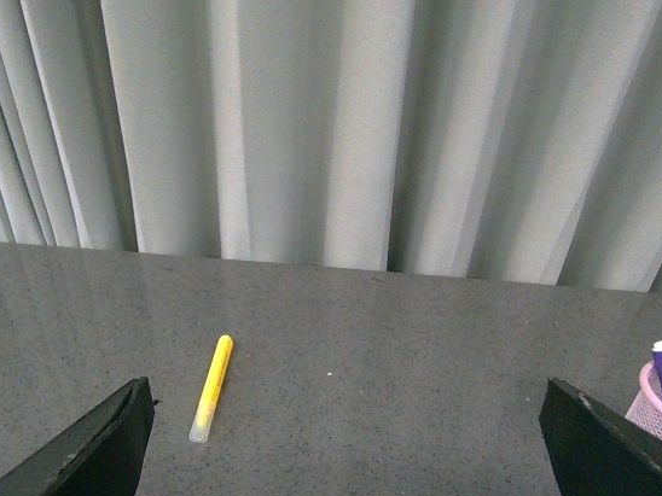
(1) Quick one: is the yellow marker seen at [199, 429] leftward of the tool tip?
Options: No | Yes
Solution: Yes
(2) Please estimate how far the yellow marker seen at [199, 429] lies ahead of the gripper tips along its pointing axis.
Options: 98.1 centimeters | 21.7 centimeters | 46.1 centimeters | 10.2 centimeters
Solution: 21.7 centimeters
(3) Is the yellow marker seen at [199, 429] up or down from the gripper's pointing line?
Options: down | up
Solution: down
